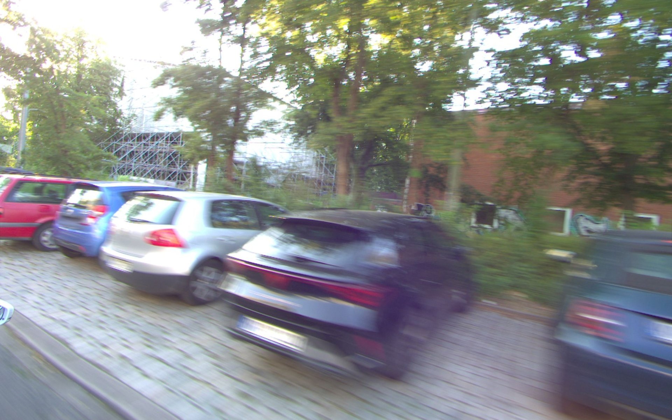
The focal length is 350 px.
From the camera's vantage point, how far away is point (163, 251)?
13.7 feet

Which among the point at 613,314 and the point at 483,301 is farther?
the point at 483,301

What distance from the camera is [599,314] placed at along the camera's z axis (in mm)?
2526

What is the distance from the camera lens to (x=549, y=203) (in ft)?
22.1

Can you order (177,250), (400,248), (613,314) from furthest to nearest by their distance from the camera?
1. (177,250)
2. (400,248)
3. (613,314)

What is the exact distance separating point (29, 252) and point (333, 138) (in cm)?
672

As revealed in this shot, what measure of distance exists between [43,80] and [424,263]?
18.6 m

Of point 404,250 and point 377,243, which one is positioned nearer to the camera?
point 377,243

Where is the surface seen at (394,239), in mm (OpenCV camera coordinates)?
(510, 175, 3083)

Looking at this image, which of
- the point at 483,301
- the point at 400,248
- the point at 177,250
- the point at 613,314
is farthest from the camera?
the point at 483,301

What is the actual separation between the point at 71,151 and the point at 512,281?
1851 centimetres

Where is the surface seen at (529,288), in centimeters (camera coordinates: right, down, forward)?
(345, 120, 622)

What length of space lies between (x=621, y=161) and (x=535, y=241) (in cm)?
700

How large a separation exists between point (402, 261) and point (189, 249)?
2770mm

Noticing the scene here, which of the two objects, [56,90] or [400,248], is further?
[56,90]

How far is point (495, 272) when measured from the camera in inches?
248

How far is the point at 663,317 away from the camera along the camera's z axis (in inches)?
90.7

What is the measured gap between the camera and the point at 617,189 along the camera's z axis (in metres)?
12.0

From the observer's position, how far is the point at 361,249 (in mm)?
2790

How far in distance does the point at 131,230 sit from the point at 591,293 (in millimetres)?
4886

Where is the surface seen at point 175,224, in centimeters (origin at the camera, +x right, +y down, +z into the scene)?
(-202, 6, 430)

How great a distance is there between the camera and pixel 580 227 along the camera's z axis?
19574 millimetres

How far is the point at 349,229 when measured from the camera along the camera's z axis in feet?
9.35
